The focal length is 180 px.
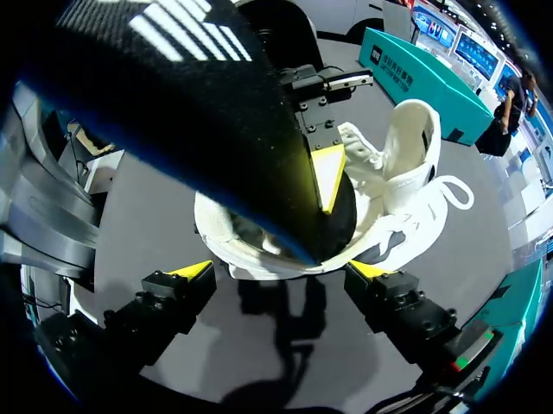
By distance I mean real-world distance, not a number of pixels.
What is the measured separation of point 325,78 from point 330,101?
2.5 centimetres

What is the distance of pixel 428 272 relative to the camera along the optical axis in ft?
0.58

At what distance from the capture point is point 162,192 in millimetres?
230

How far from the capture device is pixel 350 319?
0.533 ft

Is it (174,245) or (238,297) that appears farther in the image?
(174,245)

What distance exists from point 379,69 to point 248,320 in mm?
599

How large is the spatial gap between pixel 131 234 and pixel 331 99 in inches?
11.95

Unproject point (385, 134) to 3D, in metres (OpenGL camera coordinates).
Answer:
(0.196, 0.119, -0.285)

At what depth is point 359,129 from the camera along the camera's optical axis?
0.29 m

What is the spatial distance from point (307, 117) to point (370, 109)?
0.969 feet

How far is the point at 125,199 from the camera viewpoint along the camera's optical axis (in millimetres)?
224

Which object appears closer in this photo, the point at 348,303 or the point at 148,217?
the point at 348,303

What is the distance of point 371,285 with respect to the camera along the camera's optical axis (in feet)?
0.24

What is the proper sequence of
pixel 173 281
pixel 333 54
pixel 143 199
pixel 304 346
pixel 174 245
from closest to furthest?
pixel 173 281, pixel 304 346, pixel 174 245, pixel 143 199, pixel 333 54

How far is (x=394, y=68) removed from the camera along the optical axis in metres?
0.29

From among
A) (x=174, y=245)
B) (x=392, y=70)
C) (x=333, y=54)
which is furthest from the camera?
(x=333, y=54)

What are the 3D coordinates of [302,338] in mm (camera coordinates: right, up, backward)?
(24, -152, -155)

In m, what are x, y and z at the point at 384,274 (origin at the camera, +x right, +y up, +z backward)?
(0.049, -0.036, -0.071)

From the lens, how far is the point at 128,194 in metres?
0.23

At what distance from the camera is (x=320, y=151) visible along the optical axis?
0.339ft

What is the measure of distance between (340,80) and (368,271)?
0.14 meters

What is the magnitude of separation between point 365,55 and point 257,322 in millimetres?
681

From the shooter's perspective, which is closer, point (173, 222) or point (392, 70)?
point (173, 222)
